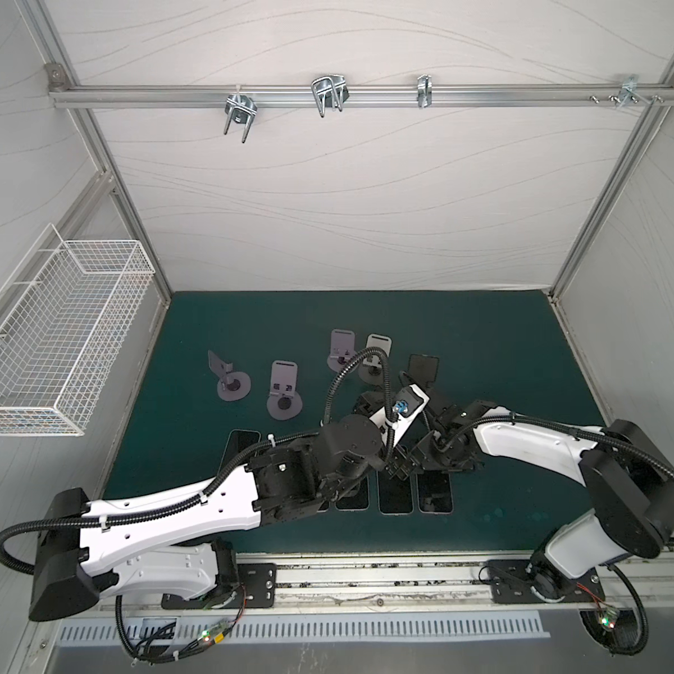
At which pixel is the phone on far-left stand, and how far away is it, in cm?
(359, 501), 84.2 cm
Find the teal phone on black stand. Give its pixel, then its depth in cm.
(394, 501), 85.0 cm
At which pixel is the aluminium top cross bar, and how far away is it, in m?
(607, 94), 0.816 m
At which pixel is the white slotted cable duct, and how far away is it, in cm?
(223, 631), 69.7 cm
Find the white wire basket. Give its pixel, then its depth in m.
(46, 356), 0.698 m
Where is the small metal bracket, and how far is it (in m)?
(424, 94), 0.800 m
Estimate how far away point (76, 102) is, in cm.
80.7
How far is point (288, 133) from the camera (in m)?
0.894
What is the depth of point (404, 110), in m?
0.876
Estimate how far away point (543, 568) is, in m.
0.668
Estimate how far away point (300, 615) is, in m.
0.724
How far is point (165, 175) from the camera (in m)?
0.973
